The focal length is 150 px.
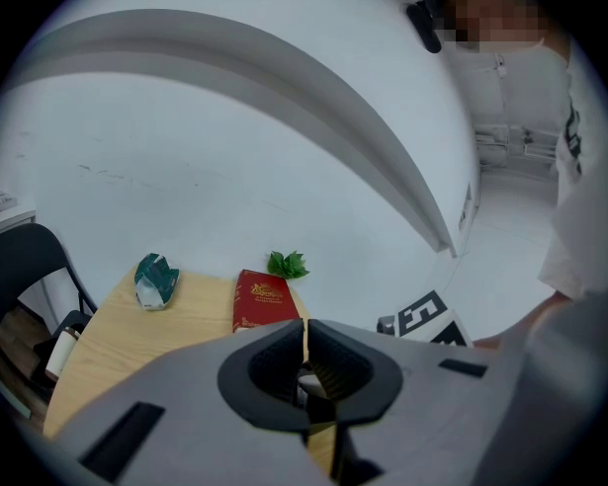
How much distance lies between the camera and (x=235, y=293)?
1.370 feet

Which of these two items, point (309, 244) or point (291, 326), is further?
point (309, 244)

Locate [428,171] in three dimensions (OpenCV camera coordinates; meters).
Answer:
(0.666, -0.390, 0.618)

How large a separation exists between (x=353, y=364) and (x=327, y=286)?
748mm

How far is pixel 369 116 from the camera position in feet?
1.373

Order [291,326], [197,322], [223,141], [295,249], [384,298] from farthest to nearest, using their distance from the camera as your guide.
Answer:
[384,298]
[295,249]
[223,141]
[197,322]
[291,326]

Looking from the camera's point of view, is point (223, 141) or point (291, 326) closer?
point (291, 326)

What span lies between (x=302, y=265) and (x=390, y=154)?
66.1cm

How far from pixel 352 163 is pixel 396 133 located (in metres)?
0.222

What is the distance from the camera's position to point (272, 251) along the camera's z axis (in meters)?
0.572

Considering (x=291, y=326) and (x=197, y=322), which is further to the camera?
(x=197, y=322)

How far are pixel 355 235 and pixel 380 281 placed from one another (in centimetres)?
50.4

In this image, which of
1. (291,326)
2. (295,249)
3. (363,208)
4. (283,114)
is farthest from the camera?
(363,208)

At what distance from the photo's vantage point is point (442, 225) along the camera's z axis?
101.9 cm

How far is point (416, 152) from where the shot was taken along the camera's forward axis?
53.2cm

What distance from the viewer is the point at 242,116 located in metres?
0.378

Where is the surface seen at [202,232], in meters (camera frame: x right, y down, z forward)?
(-0.342, -0.036, 0.447)

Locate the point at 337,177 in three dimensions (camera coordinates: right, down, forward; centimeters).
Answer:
(14.1, -27.8, 59.2)

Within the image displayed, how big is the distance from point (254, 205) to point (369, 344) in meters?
0.513

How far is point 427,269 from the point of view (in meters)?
1.445

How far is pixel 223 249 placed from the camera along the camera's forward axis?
1.625ft

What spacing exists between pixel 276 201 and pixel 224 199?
176 mm

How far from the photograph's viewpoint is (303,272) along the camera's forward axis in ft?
2.083
